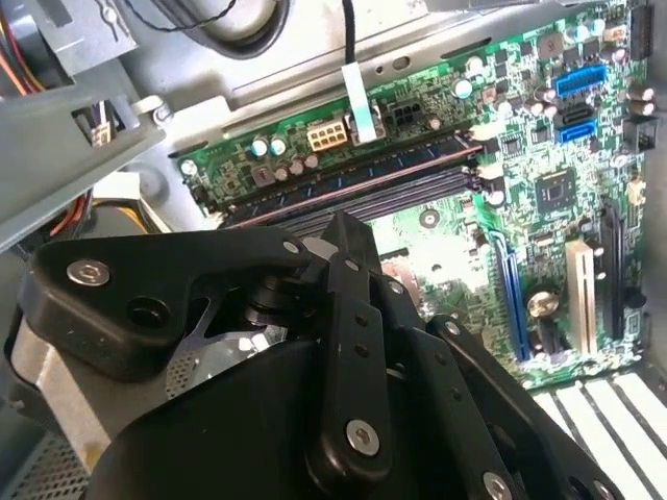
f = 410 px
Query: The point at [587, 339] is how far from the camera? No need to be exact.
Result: 27 centimeters
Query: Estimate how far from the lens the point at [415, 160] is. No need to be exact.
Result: 19 centimeters
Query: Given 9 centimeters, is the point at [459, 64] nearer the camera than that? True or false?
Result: false
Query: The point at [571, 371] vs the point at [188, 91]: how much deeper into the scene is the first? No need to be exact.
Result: 8 centimeters
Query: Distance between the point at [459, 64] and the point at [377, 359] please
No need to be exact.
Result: 17 centimeters
